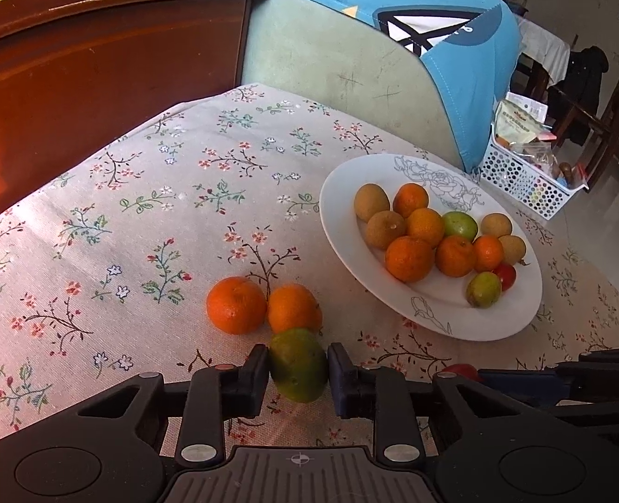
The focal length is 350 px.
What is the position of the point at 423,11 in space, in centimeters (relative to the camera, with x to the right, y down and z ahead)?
(12.0, -25.3, 28.5)

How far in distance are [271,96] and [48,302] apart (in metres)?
0.340

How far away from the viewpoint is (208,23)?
12.43 inches

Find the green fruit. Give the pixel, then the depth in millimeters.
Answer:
(298, 365), 139 millimeters

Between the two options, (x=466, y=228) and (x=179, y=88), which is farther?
(x=179, y=88)

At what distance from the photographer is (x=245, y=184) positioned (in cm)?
28.1

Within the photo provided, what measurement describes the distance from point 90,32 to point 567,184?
4.522ft

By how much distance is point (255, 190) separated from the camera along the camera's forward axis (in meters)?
0.278

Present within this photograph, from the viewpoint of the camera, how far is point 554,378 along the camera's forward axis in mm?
128

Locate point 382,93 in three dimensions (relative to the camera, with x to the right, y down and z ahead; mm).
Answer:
(84, -183, 365)

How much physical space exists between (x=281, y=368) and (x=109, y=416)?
8.0 centimetres

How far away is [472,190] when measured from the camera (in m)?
0.322

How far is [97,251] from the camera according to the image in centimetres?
20.3

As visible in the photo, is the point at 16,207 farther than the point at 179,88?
No

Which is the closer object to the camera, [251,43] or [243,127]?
[243,127]

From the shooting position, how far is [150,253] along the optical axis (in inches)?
8.39

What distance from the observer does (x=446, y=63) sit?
0.305 meters

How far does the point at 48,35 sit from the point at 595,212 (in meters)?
2.113
